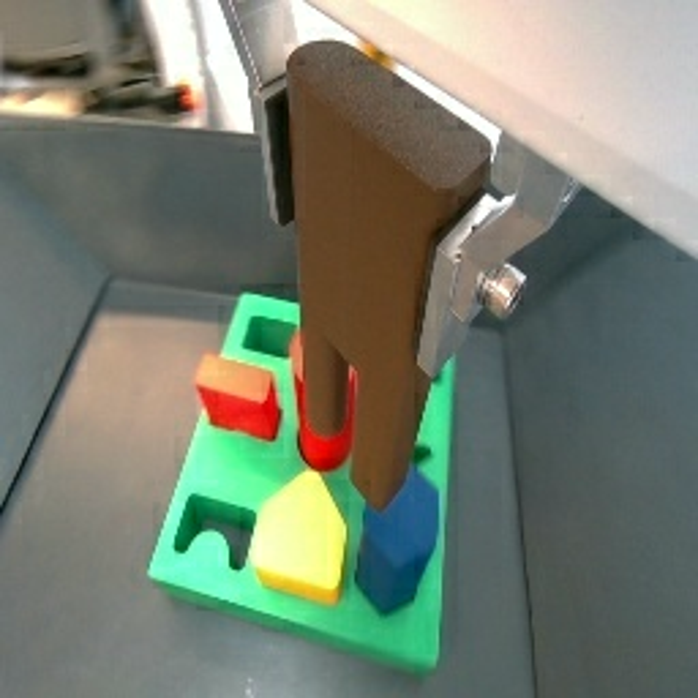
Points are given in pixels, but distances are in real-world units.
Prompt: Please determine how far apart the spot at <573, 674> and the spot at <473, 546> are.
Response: 104 millimetres.

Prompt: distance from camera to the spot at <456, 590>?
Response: 380 millimetres.

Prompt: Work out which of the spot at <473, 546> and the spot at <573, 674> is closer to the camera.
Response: The spot at <573, 674>.

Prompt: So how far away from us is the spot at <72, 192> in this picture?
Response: 482 millimetres.

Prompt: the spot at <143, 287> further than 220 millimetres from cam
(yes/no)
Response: Yes.

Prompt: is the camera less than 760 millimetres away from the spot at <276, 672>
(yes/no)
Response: Yes.

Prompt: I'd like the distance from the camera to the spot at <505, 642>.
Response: 362 millimetres.

